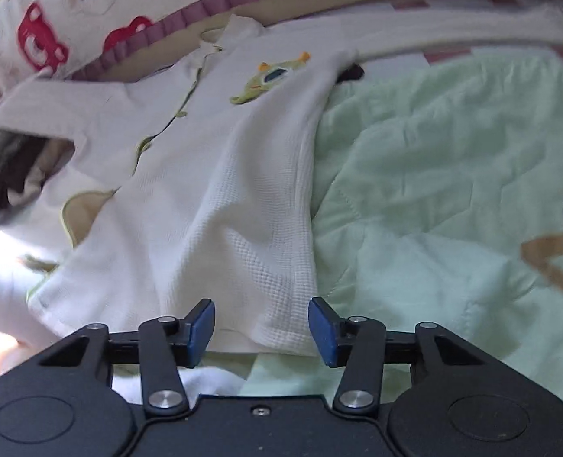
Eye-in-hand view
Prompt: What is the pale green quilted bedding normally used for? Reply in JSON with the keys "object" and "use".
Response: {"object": "pale green quilted bedding", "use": "covering a bed or keeping a person warm"}

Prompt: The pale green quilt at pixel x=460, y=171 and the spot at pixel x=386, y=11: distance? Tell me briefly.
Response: Close to 0.477 m.

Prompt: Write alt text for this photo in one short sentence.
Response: A black two-fingered gripper faces a white long-sleeved garment spread out on pale green bedding.

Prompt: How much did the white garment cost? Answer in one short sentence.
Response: The photo doesn't show what the white garment cost, so I can't tell.

